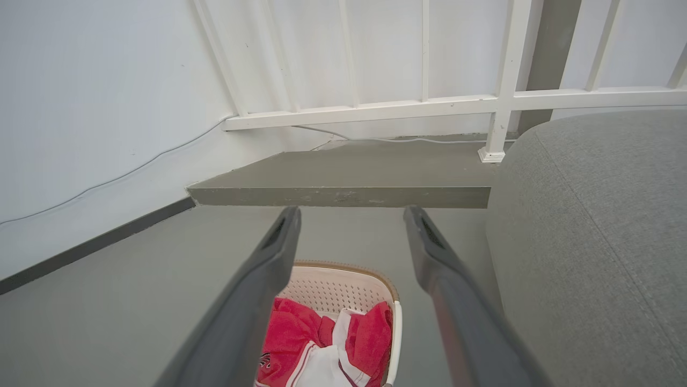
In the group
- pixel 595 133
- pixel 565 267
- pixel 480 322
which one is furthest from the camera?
pixel 595 133

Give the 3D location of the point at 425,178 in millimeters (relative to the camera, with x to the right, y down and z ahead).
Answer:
(232, -34, 751)

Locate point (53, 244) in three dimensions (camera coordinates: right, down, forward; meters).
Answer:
(-0.924, 0.171, 0.779)

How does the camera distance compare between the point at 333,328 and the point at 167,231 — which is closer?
the point at 333,328

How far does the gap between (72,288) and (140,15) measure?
781 millimetres

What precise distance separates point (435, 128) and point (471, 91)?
166 mm

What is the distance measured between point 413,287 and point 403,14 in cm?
79.5

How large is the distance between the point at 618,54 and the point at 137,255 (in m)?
1.433

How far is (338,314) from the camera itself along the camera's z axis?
525 mm

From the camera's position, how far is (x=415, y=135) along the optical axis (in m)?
1.014

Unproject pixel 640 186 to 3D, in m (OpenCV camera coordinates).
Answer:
(0.286, -0.004, 0.241)

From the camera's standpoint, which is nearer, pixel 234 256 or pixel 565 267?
pixel 565 267

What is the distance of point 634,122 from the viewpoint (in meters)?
0.318

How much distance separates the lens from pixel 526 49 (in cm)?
81.2

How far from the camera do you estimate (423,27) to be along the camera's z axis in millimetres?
624

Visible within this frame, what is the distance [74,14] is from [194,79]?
292mm

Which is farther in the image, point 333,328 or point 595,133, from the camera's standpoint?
point 333,328

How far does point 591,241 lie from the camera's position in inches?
9.39

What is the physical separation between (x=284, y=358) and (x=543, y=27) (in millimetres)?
1080

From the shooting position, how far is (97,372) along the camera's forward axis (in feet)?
1.656

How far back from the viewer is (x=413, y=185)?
28.92 inches

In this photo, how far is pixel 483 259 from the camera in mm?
584

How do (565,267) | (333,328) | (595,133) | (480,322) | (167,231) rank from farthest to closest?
(167,231) > (333,328) > (595,133) > (565,267) > (480,322)
